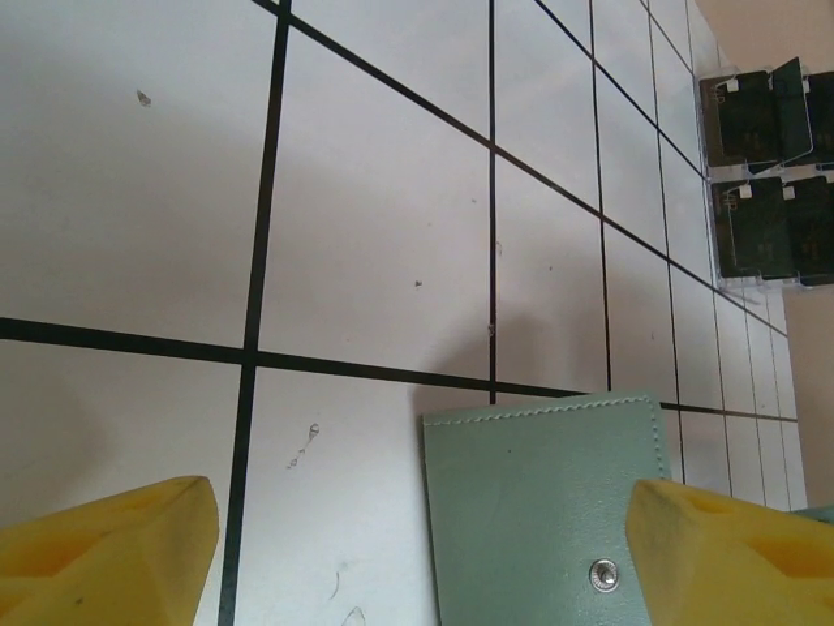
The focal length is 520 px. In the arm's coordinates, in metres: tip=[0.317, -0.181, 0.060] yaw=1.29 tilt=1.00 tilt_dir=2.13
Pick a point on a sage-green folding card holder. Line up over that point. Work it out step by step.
Sage-green folding card holder: pixel (531, 481)
Spot straight below the gripper: (272, 483)
Error right in the picture ≈ 0.070 m
Error up in the picture ≈ -0.003 m
Picture right, in the arm's axes = (cos(yaw), sin(yaw)) = (cos(1.29), sin(1.29)) = (0.277, 0.961)
Picture up, in the arm's axes = (-sin(yaw), cos(yaw)) = (-0.961, 0.277)
Move = error right · picture right + error up · picture up = 0.070 · (0.277, 0.961) + (-0.003) · (-0.961, 0.277) = (0.022, 0.066) m
Target = tip + move = (0.317, -0.181) + (0.022, 0.066) = (0.339, -0.115) m
Length of the move = √(0.022² + 0.066²) = 0.070 m
Lined up before the move (within 0.02 m)? 0.070 ≥ 0.02, so no
